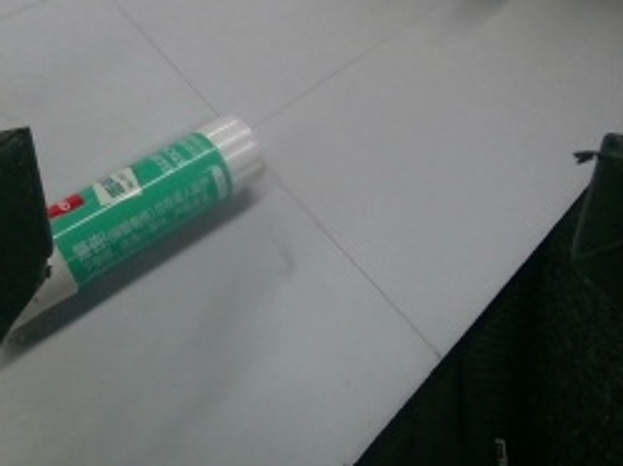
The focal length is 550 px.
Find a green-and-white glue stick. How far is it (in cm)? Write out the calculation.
Pixel: (111, 219)
Endpoints: (102, 180), (143, 246)
Size in pixels = √((143 - 102)² + (246 - 180)²) = 78 px
Actual size ≈ 2.3 cm
Distance from the camera = focal length · actual size / size in pixels = 550 · 2.3 / 78 = 16.2 cm
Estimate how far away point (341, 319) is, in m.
0.184
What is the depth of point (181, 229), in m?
0.184
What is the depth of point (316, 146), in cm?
21.2
